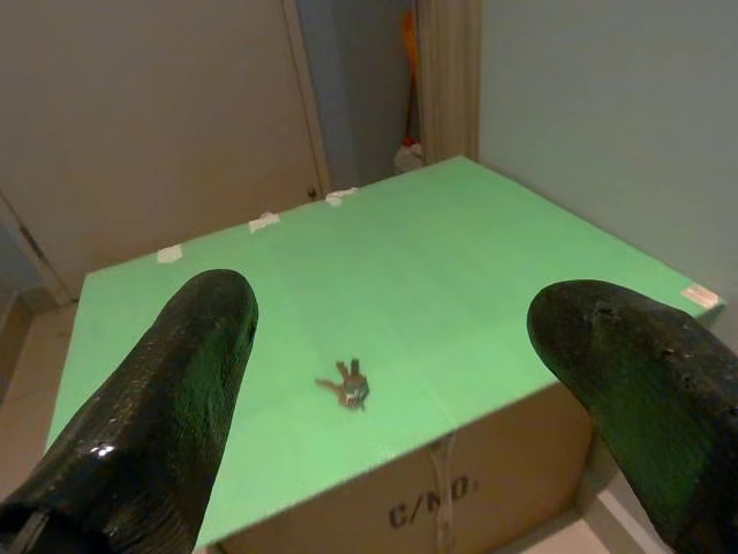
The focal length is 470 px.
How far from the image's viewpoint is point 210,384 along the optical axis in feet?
0.245

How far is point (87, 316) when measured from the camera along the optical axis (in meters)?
0.602

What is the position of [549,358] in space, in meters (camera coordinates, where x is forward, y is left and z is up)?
(0.099, -0.039, -0.018)

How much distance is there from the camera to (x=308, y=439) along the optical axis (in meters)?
0.393

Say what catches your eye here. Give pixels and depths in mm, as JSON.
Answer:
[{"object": "cardboard box", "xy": [450, 498], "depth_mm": 543}]

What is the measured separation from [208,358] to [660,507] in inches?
2.93

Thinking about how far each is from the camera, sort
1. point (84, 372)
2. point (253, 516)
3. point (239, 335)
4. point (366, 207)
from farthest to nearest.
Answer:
point (366, 207) → point (84, 372) → point (253, 516) → point (239, 335)

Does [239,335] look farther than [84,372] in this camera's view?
No

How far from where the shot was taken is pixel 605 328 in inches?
3.16

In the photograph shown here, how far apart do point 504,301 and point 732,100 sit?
26.7cm

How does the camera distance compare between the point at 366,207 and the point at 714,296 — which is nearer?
the point at 714,296

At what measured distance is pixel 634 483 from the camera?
7.8 centimetres

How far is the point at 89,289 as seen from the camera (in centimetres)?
66.2

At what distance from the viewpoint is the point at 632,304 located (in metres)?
0.079

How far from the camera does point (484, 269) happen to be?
0.562m

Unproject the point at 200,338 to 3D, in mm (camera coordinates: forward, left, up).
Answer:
(75, 27, -10)

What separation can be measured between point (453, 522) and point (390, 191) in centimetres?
51.4

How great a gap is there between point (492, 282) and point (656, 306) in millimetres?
470
